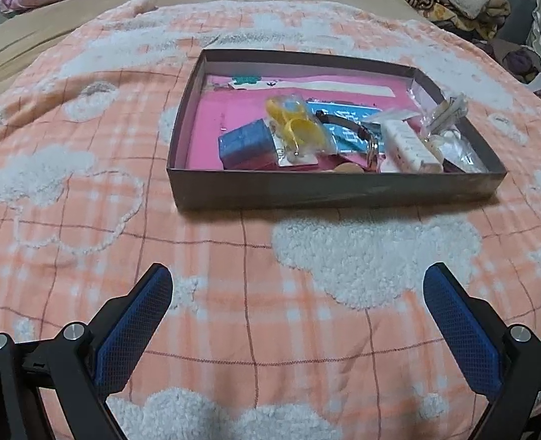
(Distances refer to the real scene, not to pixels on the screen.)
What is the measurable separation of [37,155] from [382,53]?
57.5cm

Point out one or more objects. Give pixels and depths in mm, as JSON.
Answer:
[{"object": "fuzzy orange blanket", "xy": [246, 316], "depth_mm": 187}, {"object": "little blue box", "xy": [246, 145], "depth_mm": 230}, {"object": "white ridged clip", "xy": [412, 147], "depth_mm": 236}, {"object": "flat grey cardboard tray", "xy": [337, 190], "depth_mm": 222}]

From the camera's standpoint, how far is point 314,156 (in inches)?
10.59

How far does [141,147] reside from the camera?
269 millimetres

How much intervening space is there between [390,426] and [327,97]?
33.9 cm

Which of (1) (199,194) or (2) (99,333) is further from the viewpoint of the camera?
(1) (199,194)

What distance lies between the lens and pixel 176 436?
14.6 centimetres

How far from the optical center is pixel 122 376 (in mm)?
73

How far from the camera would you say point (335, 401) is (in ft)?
0.524

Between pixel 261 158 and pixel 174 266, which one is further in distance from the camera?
pixel 261 158

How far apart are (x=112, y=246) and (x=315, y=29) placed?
0.574 meters

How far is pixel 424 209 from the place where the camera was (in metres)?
0.250

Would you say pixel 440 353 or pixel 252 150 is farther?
pixel 252 150

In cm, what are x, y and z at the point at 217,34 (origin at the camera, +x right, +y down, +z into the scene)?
(-9.6, -30.8, 45.1)

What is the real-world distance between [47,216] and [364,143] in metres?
0.304

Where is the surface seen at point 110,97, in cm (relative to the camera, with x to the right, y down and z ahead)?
(-20.0, -14.3, 32.2)

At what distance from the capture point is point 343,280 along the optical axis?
20.7cm

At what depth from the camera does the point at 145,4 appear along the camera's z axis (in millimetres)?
592
